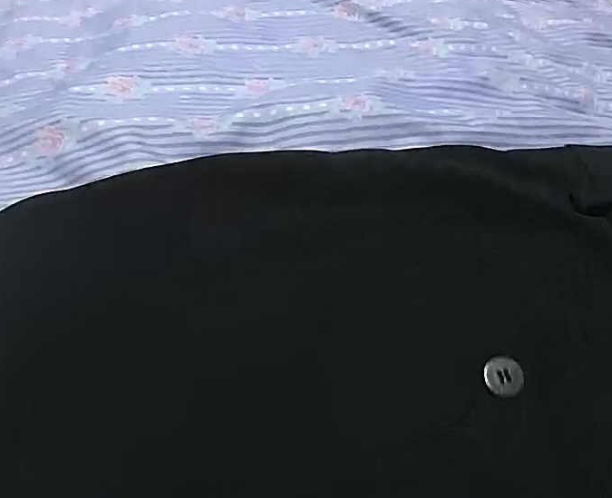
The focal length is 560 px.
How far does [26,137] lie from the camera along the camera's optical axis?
29.6 cm

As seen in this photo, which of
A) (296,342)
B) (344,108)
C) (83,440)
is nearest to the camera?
(83,440)

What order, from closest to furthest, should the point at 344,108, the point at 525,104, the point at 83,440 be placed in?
the point at 83,440 < the point at 344,108 < the point at 525,104

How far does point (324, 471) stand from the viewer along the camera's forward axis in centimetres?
15.8

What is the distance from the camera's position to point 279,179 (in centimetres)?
25.0

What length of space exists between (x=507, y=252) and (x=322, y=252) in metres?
0.080

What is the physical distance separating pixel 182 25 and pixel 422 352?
0.316 m

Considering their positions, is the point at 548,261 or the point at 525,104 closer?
the point at 548,261

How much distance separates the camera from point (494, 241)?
9.28 inches

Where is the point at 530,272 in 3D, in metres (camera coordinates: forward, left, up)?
(0.225, -0.095, -0.007)

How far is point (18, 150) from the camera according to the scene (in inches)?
11.33

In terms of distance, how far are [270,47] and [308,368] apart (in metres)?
0.262

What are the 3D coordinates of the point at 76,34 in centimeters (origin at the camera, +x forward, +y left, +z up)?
(38.9, 17.1, 17.5)

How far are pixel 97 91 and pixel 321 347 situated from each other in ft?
0.771

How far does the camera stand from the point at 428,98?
1.135 feet

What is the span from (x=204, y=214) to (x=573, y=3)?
57.3cm

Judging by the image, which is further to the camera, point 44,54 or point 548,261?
point 44,54

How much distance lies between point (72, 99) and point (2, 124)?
0.046 metres

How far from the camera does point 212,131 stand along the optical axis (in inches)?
11.84

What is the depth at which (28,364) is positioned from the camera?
0.546 feet

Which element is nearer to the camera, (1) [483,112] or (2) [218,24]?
(1) [483,112]

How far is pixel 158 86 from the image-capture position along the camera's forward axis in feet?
1.090

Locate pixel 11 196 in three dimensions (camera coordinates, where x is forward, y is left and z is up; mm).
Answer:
(262, 151, 33)
